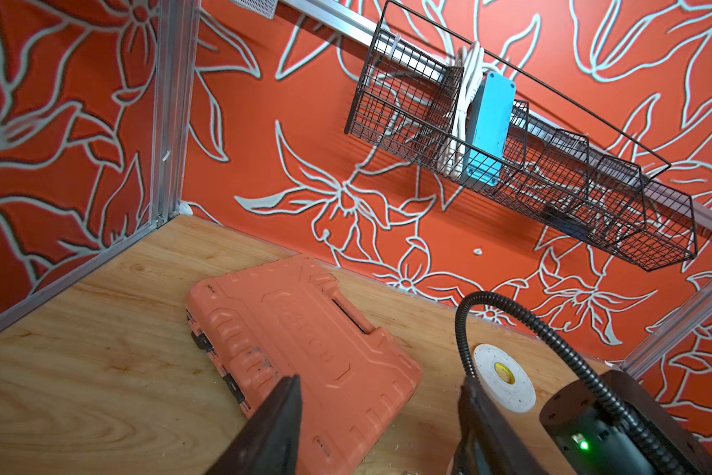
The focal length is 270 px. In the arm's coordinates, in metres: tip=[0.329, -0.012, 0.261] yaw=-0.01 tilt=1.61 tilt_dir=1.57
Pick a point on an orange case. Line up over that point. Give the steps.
Orange case: at (274, 314)
Spot straight below the gripper: below the image
Gap right in the image ~ -0.072 m
Gap up in the image ~ 0.211 m
Image right, in the arm's axes = (cos(yaw), sin(yaw)) = (cos(-0.01), sin(-0.01)) = (1.000, -0.010)
Image up, in the arm's axes = (-sin(yaw), cos(yaw)) = (0.010, 1.000)
Move = gap right * image right + gap up * image up = -0.072 * (1.000, -0.010) + 0.211 * (0.010, 1.000) = (-0.070, 0.212) m
Target = tip + move = (0.329, -0.012) + (-0.070, 0.212) = (0.259, 0.200) m
Distance to move = sqrt((-0.070)**2 + 0.212**2) = 0.223 m
Lined up before the move (within 0.02 m)? 0.223 >= 0.02, so no
